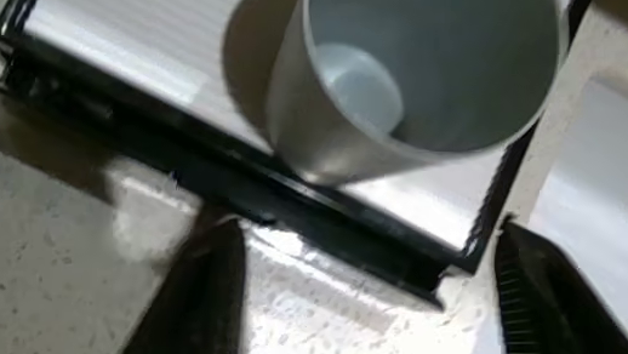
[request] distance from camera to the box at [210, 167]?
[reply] about 12.7 in
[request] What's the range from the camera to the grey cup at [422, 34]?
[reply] about 11.6 in
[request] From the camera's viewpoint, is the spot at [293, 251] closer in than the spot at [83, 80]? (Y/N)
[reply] N
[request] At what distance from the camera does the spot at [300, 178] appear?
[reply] about 12.5 in
